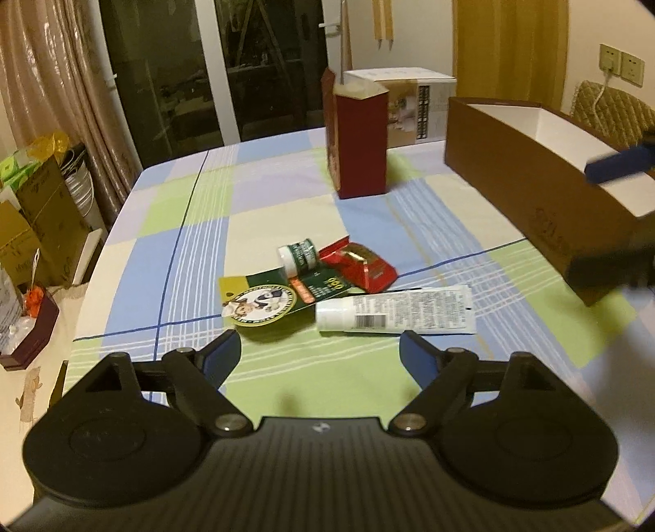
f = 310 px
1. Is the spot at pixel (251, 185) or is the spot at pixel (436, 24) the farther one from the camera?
The spot at pixel (436, 24)
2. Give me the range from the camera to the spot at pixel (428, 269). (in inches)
Around 12 in
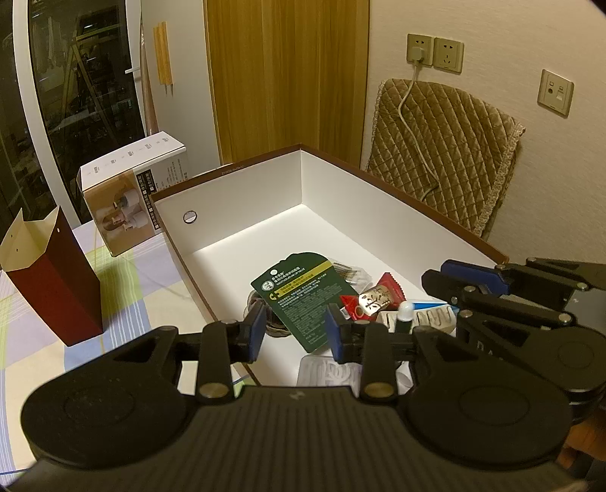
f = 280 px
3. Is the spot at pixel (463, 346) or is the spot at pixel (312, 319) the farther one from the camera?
The spot at pixel (312, 319)
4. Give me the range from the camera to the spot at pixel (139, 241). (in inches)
Around 17 in
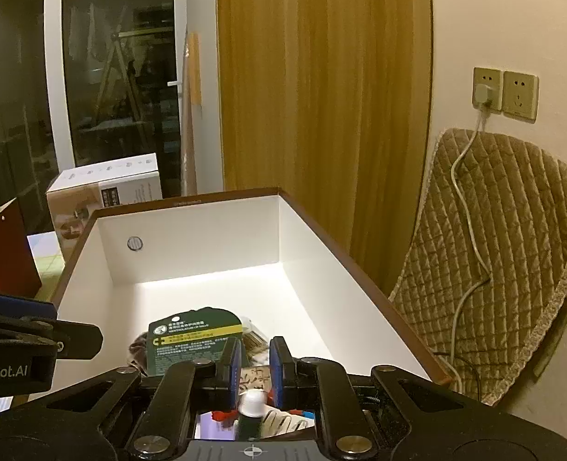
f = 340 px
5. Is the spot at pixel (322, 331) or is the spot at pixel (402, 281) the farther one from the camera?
The spot at pixel (402, 281)
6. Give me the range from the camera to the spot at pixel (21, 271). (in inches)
Around 15 in
